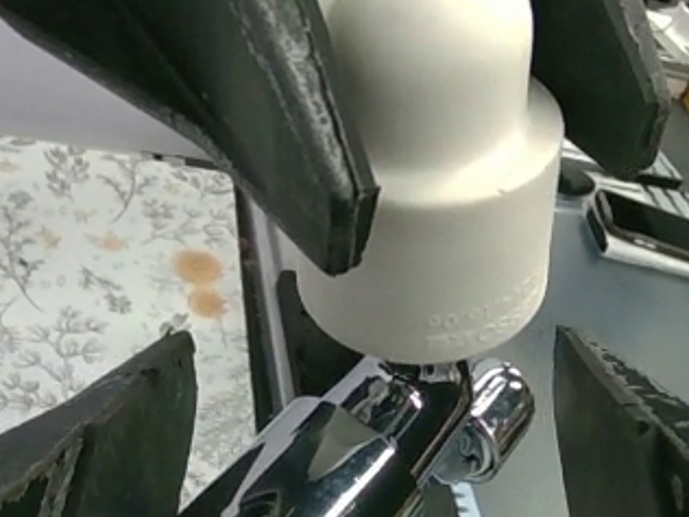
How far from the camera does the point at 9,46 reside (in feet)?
2.44

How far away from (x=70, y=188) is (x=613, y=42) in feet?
2.15

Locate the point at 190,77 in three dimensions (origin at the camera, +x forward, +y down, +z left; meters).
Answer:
(0.110, -0.023, 0.020)

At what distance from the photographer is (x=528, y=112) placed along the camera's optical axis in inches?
4.25

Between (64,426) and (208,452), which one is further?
(208,452)

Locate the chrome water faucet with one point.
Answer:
(328, 507)

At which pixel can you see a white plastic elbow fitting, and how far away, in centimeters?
(426, 81), 9.3 centimeters

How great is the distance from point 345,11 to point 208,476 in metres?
0.49

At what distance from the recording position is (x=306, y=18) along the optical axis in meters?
0.09

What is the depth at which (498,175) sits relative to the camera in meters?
0.10

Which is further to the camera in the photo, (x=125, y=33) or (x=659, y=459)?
(x=125, y=33)

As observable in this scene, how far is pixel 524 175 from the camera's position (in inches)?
4.08

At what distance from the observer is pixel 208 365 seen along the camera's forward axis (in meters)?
0.61

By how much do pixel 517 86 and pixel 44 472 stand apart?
0.07 m

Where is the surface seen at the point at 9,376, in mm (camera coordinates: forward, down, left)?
(553, 75, 212)

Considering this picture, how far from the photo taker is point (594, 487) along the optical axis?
0.12m

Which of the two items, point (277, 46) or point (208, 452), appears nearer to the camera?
point (277, 46)

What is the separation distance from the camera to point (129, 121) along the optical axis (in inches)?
31.66
